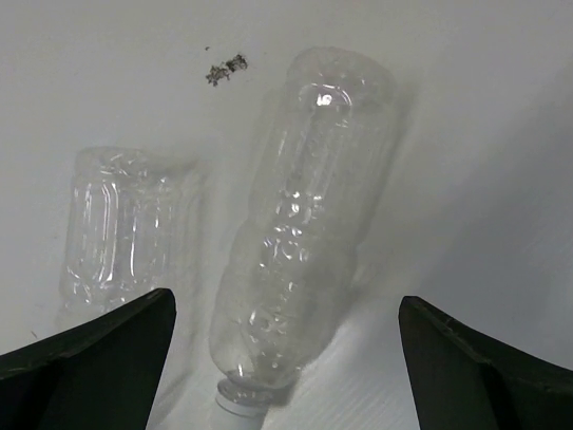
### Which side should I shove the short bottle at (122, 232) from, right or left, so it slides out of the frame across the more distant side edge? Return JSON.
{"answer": "left"}

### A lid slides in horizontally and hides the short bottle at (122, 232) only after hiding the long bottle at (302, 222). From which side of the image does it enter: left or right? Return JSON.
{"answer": "right"}

